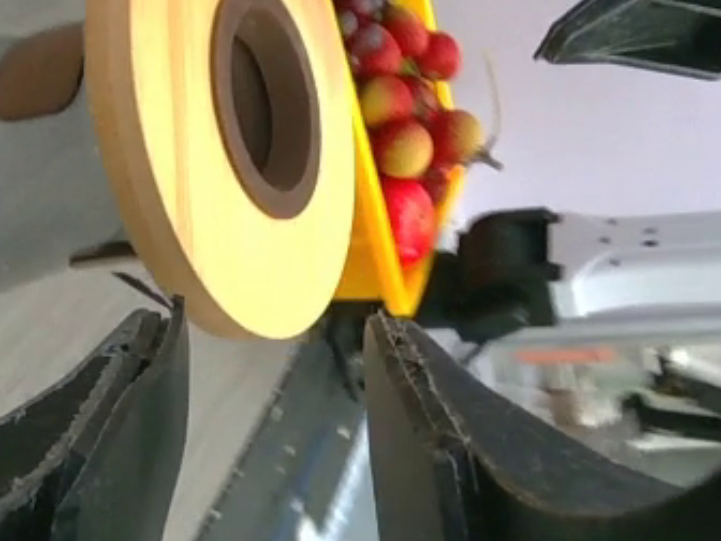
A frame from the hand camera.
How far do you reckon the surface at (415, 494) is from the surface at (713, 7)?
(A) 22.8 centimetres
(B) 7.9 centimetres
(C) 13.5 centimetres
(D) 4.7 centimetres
A

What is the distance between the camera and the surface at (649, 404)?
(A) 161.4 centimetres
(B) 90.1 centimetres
A

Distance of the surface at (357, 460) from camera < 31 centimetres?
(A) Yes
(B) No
B

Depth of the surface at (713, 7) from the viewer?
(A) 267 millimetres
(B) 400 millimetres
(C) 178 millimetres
A

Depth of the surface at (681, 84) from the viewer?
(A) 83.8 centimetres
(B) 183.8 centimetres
A

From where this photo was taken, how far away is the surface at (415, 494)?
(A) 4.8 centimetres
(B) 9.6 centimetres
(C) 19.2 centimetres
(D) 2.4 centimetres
B

